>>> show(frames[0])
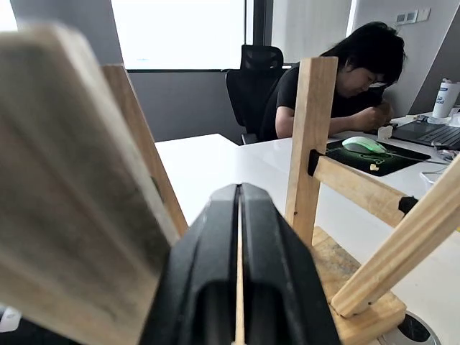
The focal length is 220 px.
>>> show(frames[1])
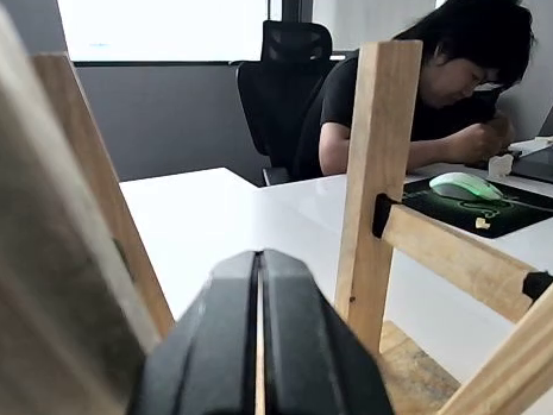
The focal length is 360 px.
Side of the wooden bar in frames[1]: right.
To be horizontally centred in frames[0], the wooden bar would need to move left.
